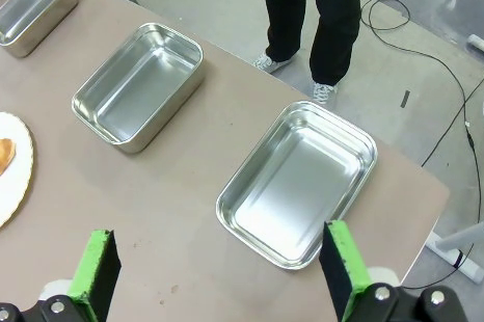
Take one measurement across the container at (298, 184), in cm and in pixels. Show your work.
True size ≈ 13.3 cm
Edges: (251, 151), (343, 214)
Apparent size = √((343 - 251)² + (214 - 151)²) = 112 px
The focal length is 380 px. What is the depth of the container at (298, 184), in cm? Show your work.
Depth = focal length · true size / apparent size = 380 · 13.3 / 112 = 45.1 cm
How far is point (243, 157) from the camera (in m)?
0.491
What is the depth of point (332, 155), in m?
0.467
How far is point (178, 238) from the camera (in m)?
0.463
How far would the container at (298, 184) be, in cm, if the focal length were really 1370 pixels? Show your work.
Depth = focal length · true size / apparent size = 1370 · 13.3 / 112 = 162.7 cm
